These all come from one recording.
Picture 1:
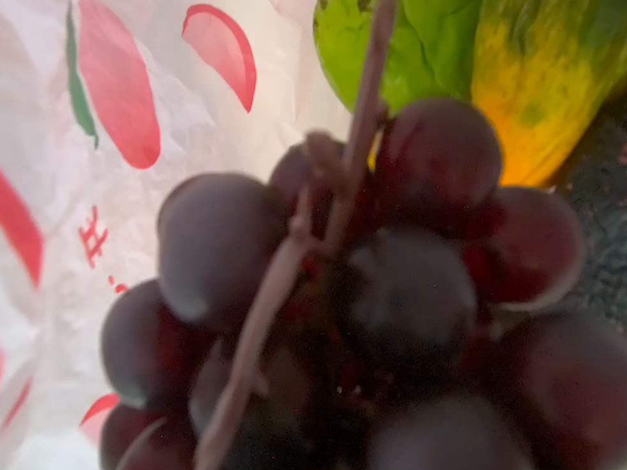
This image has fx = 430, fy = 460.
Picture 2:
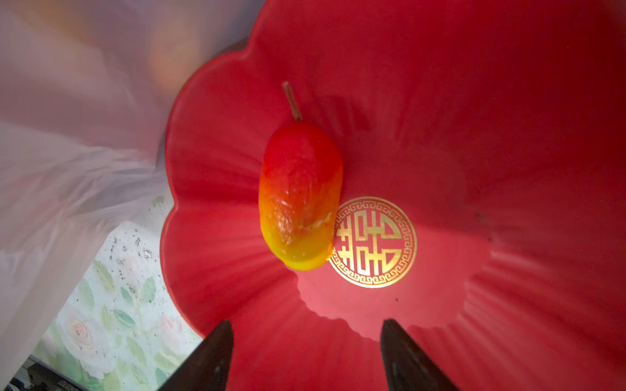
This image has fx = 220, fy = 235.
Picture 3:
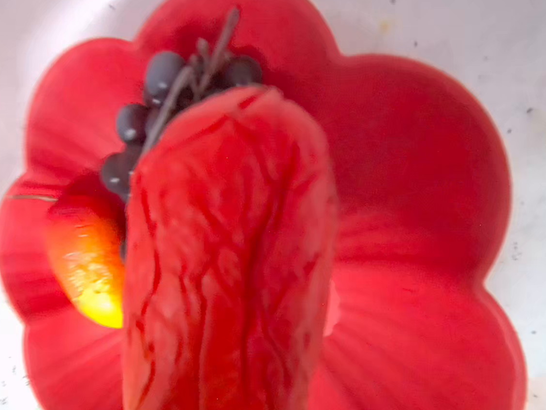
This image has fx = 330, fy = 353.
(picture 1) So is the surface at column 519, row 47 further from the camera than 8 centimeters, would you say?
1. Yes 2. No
1.
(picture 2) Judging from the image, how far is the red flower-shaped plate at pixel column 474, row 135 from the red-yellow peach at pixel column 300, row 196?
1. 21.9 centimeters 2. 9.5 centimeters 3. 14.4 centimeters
2.
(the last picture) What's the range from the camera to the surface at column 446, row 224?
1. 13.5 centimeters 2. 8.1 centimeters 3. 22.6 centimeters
1.
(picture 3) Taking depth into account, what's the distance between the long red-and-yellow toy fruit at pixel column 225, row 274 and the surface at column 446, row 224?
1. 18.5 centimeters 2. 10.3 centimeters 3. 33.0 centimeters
2.
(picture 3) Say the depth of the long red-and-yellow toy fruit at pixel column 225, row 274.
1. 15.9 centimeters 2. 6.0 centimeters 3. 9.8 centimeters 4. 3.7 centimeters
2.
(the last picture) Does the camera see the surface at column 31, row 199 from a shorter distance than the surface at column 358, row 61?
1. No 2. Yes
1.
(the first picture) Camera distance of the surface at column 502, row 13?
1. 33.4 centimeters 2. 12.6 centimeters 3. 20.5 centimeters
2.
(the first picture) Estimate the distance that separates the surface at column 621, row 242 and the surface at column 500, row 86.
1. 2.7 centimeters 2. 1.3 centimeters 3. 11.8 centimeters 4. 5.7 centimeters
4.
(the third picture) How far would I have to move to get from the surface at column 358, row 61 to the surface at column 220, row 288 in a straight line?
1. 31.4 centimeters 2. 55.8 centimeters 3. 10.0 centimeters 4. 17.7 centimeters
3.
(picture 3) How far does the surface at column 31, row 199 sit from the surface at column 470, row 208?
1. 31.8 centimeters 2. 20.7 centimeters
2.
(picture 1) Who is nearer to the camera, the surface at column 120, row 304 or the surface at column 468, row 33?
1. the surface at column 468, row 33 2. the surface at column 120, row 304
2.
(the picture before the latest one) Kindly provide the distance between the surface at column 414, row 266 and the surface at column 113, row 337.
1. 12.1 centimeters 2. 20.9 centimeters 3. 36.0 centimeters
3.
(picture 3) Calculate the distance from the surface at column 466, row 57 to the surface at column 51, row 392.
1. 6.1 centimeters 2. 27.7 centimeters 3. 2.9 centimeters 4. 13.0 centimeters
2.
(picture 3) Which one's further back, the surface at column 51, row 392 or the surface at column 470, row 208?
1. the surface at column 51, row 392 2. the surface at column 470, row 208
1.
